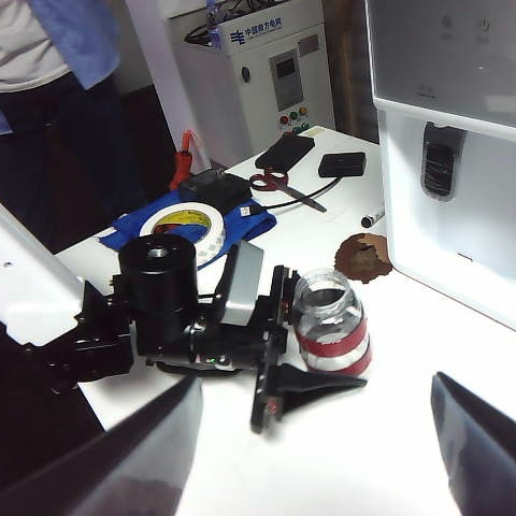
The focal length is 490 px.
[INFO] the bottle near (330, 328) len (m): 0.096
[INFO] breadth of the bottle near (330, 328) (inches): 2.4
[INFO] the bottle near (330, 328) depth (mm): 416
